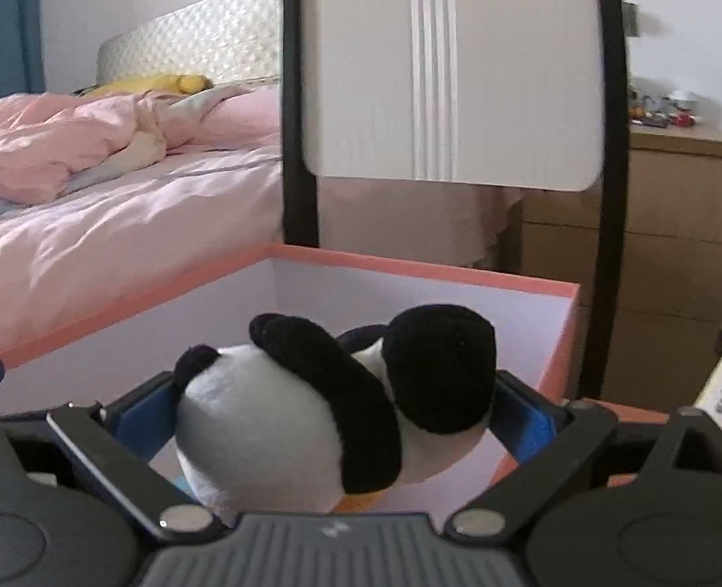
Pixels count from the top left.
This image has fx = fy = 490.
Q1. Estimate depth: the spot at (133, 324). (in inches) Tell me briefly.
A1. The depth of the spot at (133, 324) is 14.4 in.

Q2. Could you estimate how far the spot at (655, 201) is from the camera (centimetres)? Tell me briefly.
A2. Seen from the camera, the spot at (655, 201) lies at a depth of 71.4 cm.

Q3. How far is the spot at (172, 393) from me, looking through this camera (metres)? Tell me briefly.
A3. The distance from the camera to the spot at (172, 393) is 0.120 m.

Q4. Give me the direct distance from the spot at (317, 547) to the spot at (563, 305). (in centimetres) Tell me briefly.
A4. The real-world distance between the spot at (317, 547) and the spot at (563, 305) is approximately 33.5 cm.

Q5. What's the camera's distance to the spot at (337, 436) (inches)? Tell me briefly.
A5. The range from the camera to the spot at (337, 436) is 4.7 in.

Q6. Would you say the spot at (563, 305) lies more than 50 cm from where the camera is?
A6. no

